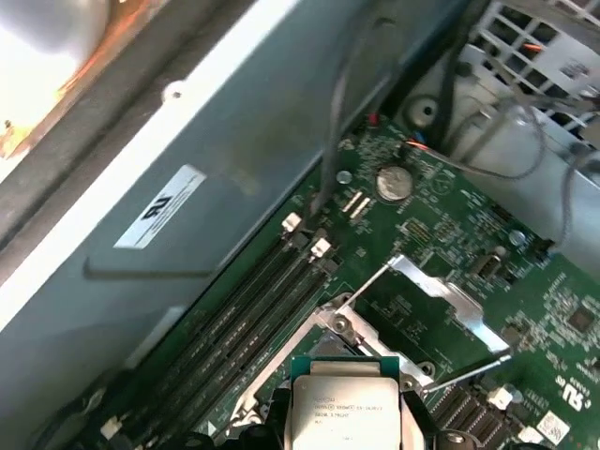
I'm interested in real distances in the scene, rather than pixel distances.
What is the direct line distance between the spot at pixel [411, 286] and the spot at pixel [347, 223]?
approx. 4.9 centimetres
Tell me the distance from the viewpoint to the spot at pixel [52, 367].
approx. 12.9 centimetres
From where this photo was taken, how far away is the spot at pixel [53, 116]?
approx. 24.9 centimetres
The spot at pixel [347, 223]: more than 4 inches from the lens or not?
yes
